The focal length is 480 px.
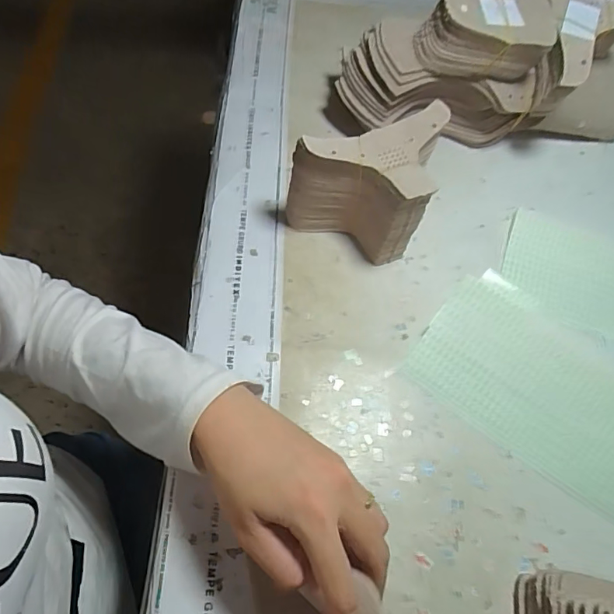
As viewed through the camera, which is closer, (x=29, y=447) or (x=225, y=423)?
(x=29, y=447)

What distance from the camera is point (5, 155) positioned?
5.163ft

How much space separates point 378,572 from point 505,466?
140 millimetres

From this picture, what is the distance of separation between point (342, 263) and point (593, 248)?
22.9cm

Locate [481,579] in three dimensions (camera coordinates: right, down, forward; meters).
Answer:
(0.108, 0.170, 0.302)

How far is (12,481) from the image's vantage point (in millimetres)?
192

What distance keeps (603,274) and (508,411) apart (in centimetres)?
17.2

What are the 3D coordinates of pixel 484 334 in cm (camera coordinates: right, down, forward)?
(13.1, 2.1, 36.7)

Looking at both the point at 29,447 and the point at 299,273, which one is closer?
the point at 29,447

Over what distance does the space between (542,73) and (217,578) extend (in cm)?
49.1

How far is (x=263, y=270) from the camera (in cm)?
39.6

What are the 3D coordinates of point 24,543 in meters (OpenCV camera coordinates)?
(-0.122, 0.103, 0.194)

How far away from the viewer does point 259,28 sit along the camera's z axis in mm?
565

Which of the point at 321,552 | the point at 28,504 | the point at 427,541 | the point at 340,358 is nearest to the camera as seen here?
the point at 28,504

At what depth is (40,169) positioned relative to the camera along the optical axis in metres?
1.578

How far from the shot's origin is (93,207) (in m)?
1.554

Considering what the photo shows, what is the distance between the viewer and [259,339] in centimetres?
36.1

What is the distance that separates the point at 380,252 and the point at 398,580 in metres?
0.240

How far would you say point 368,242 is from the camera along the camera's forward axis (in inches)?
15.96

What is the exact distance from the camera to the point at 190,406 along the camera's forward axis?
0.265 metres

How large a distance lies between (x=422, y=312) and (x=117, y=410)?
246 millimetres

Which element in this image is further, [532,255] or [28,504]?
[532,255]

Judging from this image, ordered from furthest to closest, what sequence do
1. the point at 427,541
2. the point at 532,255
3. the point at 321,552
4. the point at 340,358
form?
the point at 532,255 → the point at 340,358 → the point at 427,541 → the point at 321,552
